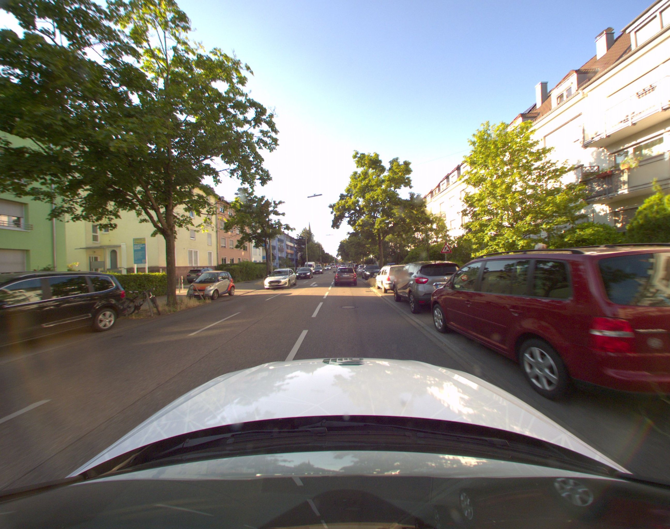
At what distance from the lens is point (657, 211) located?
8828mm

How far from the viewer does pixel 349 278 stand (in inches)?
711

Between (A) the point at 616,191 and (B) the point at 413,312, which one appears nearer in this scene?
(B) the point at 413,312

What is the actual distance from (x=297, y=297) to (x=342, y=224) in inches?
352

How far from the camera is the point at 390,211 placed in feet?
51.5

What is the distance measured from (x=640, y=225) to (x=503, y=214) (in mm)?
5044

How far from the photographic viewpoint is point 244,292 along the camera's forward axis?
17.4m

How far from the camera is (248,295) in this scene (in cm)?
1595

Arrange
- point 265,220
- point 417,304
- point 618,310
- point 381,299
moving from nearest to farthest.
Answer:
point 618,310
point 417,304
point 381,299
point 265,220

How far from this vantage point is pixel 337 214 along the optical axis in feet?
58.3

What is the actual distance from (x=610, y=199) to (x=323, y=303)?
1519cm

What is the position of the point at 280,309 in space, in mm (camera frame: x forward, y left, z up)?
(9119, 2165, -1657)

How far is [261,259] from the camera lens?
57717 millimetres

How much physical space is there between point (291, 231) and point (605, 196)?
23485 mm

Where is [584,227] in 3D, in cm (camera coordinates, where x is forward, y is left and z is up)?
(1259, -1228, 175)

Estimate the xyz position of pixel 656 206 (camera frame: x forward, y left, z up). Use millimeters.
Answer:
(8972, -11333, 2005)

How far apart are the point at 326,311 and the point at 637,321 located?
7.03 metres

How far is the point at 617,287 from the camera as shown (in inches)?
90.5

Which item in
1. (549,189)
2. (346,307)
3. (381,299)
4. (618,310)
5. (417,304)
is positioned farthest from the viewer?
(549,189)

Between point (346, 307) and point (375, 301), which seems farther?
point (375, 301)

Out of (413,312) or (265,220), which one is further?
(265,220)

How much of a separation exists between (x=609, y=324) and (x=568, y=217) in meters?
14.4

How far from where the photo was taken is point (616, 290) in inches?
88.8
